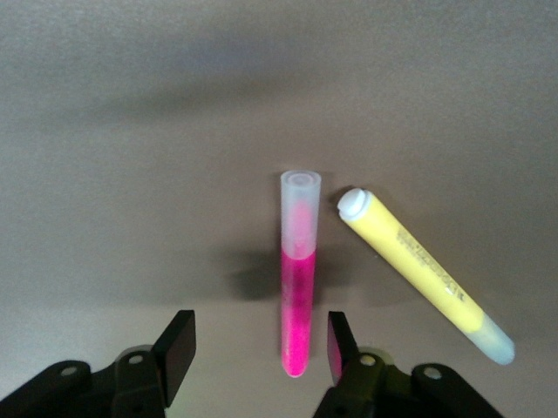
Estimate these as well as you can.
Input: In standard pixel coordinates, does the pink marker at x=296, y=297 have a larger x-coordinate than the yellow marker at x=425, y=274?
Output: no
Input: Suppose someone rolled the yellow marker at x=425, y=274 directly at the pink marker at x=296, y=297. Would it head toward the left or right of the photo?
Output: left
